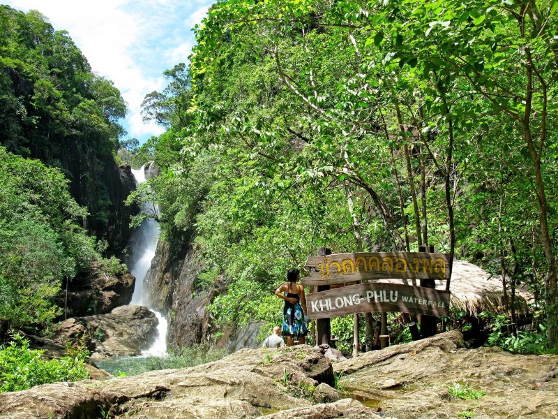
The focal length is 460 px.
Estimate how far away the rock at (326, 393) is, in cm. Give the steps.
Endpoints: (316, 386), (342, 398)
True span ≈ 24.1 cm
Apparent span = √((342 - 316)² + (398 - 386)²) = 29 px
Depth = focal length · true span / apparent span = 460 · 24.1 / 29 = 382.3 cm
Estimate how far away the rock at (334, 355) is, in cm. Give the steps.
Endpoints: (325, 350), (345, 360)
True span ≈ 33.1 cm
Apparent span = √((345 - 325)² + (360 - 350)²) = 22 px
Depth = focal length · true span / apparent span = 460 · 33.1 / 22 = 692.1 cm
